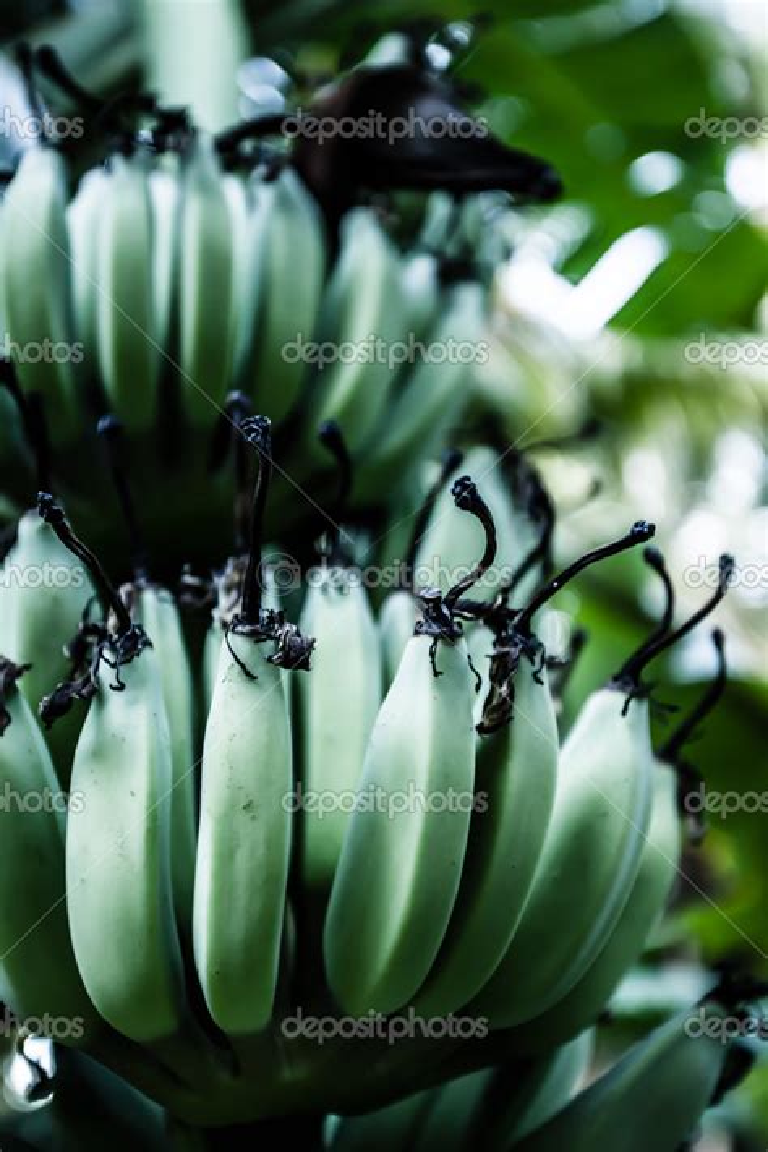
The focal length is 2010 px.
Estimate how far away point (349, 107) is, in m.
0.552
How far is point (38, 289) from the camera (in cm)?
50.1
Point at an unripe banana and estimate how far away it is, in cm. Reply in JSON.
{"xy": [247, 796], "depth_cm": 40.5}
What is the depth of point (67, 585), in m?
0.449
